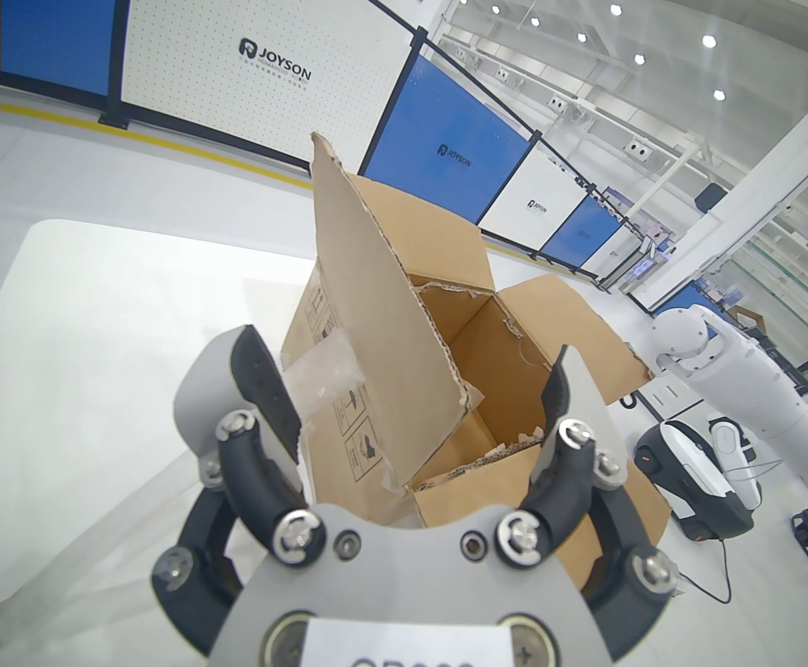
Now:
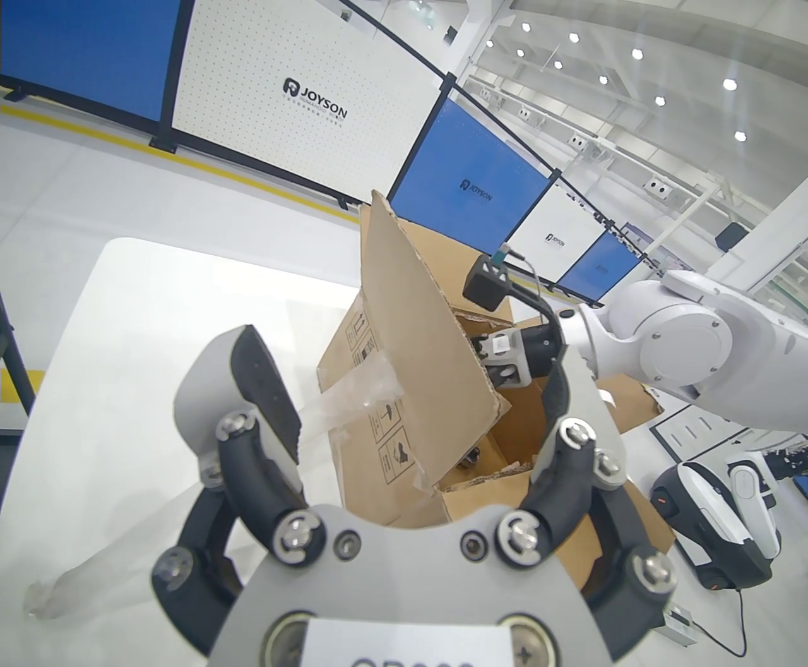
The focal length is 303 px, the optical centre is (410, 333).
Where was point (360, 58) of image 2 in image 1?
[322, 13]
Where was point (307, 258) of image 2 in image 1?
[279, 235]
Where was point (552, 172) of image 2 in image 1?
[532, 134]
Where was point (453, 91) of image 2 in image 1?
[426, 48]
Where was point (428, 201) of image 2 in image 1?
[405, 170]
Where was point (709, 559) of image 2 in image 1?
[693, 512]
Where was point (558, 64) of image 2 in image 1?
[535, 21]
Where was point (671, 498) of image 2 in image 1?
[654, 455]
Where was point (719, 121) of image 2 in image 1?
[698, 80]
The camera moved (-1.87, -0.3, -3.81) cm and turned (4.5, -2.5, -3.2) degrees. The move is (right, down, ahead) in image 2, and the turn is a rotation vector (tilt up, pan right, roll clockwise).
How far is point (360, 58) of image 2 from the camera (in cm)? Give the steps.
In image 1: (322, 13)
Lens distortion: too large to triangulate
Estimated depth ≈ 172.5 cm
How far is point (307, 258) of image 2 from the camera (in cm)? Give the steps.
In image 1: (279, 235)
Lens distortion: small
Corrected for the turn = (279, 235) rotated by (-4.5, 2.5, 3.2) degrees = (302, 256)
Parallax in x = 302 - 307 = -5 px, too small to triangulate
Estimated depth ≈ 174.8 cm
